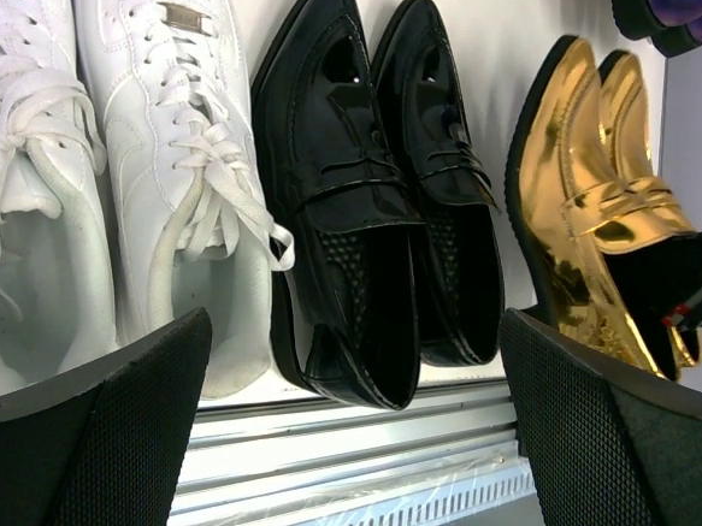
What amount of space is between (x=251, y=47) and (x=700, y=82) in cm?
75.7

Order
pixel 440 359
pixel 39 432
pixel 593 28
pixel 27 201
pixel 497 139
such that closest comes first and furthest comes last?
pixel 39 432, pixel 27 201, pixel 440 359, pixel 497 139, pixel 593 28

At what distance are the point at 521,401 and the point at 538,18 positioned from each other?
53.2 cm

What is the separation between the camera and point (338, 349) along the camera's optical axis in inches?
11.46

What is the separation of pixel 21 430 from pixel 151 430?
1.68 inches

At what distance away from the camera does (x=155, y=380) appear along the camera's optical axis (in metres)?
0.11

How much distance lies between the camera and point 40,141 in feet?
0.60

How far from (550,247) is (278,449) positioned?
0.858ft

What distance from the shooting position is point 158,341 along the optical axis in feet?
0.39

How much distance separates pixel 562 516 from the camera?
104mm

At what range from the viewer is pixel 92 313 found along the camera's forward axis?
21.5 centimetres

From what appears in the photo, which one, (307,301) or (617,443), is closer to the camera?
(617,443)

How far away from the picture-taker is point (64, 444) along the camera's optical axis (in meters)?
0.08

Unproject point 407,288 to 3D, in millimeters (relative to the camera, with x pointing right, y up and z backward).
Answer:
(38, -17, -318)

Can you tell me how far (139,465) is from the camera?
4.04 inches

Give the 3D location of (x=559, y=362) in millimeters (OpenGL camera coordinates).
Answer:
(47, -23, -106)

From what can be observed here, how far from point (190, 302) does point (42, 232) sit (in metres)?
0.09

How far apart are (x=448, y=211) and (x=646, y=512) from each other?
27.3 cm

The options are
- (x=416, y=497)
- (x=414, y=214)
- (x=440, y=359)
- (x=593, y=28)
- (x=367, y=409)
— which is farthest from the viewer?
(x=593, y=28)

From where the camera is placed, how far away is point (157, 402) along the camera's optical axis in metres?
0.11

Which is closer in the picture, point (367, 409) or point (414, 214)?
point (414, 214)

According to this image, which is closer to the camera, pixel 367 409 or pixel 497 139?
pixel 367 409

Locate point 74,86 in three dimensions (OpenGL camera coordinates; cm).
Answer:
(-12.1, 7.7, -20.8)
